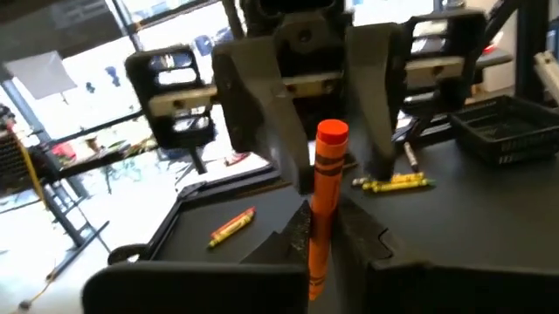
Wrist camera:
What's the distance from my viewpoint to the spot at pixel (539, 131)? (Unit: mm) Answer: 373 millimeters
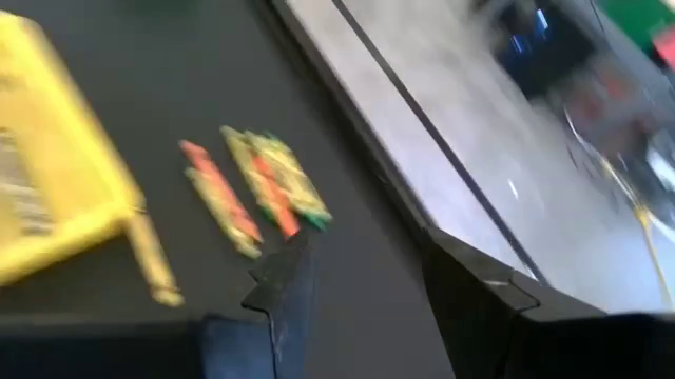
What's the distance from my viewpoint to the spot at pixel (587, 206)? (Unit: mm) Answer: 2085 millimeters
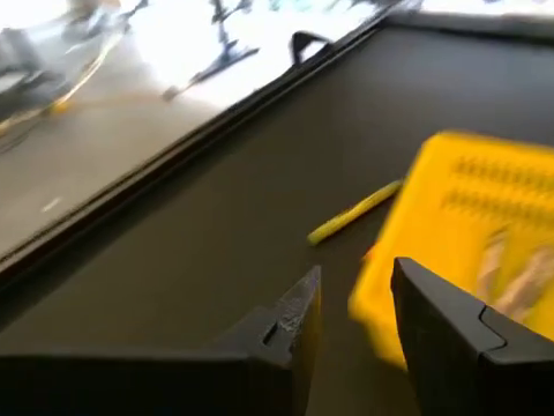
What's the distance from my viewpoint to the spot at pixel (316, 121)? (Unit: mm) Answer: 400 millimeters
